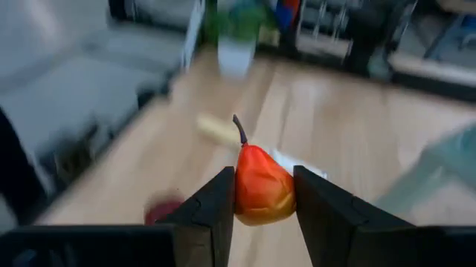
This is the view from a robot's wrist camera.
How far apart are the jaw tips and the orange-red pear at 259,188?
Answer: approx. 1.3 cm
